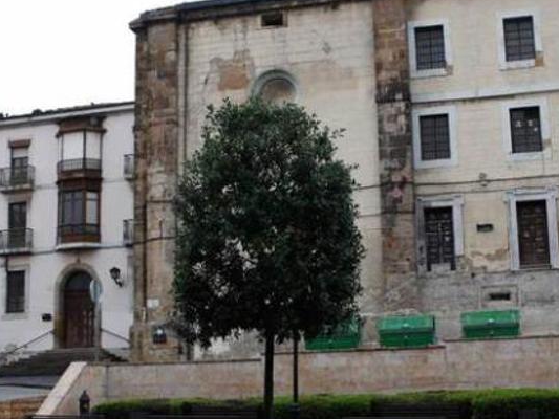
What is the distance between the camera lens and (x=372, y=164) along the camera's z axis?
87.5 ft

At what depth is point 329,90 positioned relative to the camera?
27812 mm

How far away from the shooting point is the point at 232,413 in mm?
17033

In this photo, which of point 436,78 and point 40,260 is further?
point 40,260

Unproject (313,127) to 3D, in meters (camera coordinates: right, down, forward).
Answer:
(0.39, -0.96, 10.53)

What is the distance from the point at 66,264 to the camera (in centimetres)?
3896

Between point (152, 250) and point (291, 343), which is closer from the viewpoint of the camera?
point (291, 343)

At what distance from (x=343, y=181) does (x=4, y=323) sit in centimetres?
3180

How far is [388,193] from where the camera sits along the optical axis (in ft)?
85.5

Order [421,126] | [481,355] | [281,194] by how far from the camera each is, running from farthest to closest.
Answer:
[421,126]
[481,355]
[281,194]

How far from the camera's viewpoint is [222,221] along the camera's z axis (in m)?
9.85

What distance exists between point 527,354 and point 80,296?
2432 centimetres

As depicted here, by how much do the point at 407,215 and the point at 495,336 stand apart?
213 inches

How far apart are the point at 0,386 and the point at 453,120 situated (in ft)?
54.9

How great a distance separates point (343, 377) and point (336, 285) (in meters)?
9.81

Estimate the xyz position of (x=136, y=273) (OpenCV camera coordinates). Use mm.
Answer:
(-4337, 1970, 27760)

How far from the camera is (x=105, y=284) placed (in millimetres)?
38149

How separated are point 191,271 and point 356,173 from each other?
1713 cm

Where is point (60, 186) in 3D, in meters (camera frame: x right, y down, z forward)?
(-9.49, -0.97, 39.74)

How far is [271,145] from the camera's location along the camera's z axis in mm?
10132

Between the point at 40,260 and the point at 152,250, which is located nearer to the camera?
the point at 152,250

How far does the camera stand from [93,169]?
129ft

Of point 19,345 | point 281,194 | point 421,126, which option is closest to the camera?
point 281,194
